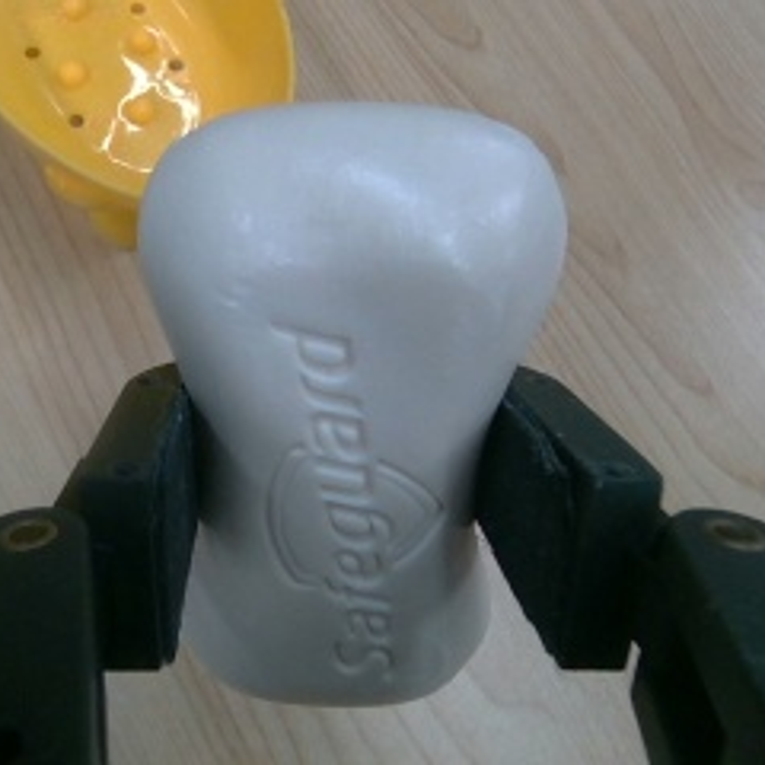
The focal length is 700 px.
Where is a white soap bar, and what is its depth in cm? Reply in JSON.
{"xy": [352, 231], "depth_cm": 7.6}
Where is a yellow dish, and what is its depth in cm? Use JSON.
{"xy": [103, 74], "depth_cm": 18.2}
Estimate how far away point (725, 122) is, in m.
0.23
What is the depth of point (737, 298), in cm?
22.0
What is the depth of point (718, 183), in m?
0.23
